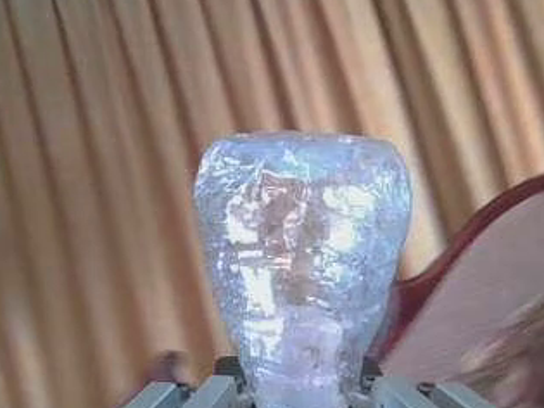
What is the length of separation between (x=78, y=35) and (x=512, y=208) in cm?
162.0

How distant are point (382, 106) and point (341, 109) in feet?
0.454

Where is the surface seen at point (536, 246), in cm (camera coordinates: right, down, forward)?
(61.5, 9.9, 157.9)

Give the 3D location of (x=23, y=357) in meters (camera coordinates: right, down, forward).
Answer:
(-0.902, 0.556, 2.429)

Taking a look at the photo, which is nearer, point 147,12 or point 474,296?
point 474,296

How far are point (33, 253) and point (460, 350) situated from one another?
1.573 meters

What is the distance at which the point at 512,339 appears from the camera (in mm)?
1397

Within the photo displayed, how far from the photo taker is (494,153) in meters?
2.205

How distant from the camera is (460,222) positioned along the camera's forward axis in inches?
85.20

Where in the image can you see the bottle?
[301, 270]

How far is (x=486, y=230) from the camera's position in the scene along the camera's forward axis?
1654 millimetres

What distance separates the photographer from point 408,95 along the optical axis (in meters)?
2.209

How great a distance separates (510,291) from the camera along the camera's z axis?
156.3cm

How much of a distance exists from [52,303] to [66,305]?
54mm

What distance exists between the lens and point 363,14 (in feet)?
7.329

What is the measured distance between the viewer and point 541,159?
2.172 meters

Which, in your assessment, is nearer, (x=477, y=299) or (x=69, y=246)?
(x=477, y=299)

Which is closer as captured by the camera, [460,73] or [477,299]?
[477,299]
